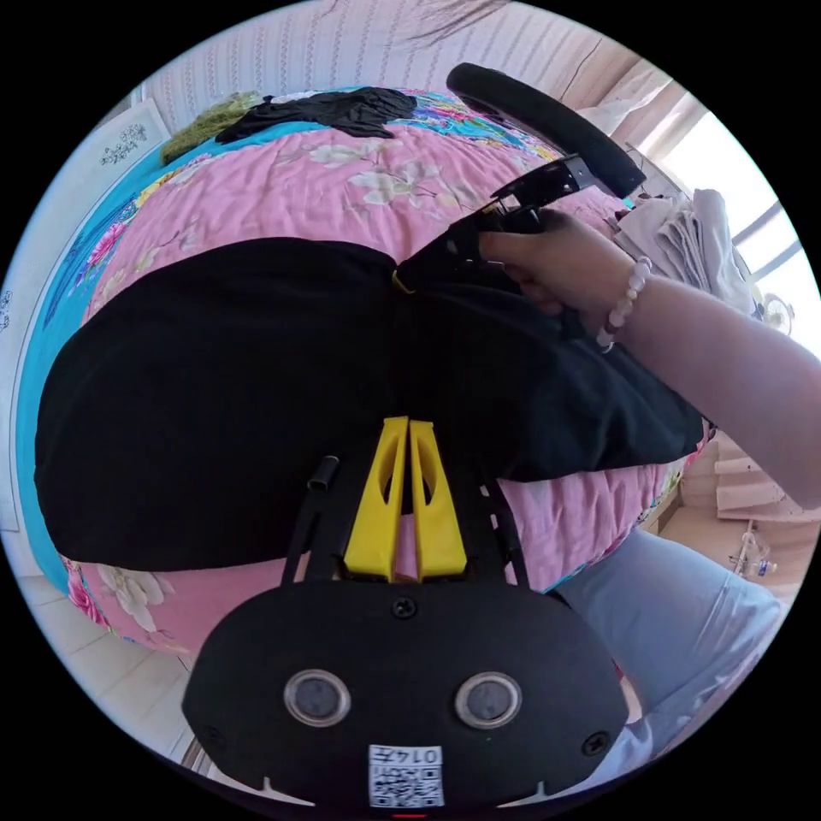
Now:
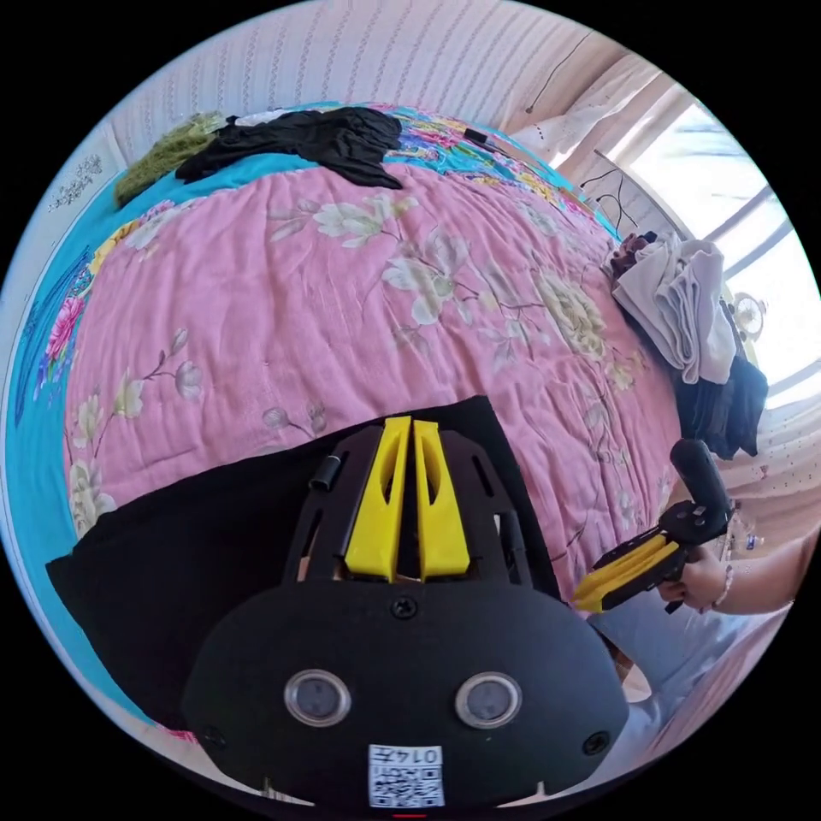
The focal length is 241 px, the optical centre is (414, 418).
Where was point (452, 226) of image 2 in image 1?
[429, 157]
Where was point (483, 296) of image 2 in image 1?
[441, 196]
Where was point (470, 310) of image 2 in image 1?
[423, 200]
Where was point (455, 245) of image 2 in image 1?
[426, 167]
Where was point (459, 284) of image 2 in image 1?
[419, 187]
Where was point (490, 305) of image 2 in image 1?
[447, 202]
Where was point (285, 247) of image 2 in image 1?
[282, 169]
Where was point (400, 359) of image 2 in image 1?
[341, 221]
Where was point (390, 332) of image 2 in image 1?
[340, 207]
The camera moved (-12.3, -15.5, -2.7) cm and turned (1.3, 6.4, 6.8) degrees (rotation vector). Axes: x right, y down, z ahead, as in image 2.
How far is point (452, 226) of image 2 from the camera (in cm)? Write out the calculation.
Match in image 1: (429, 157)
Lens distortion: too large to triangulate
Estimated depth ≈ 31.4 cm
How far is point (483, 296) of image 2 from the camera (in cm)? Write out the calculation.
Match in image 1: (441, 196)
Lens distortion: too large to triangulate
Estimated depth ≈ 30.0 cm
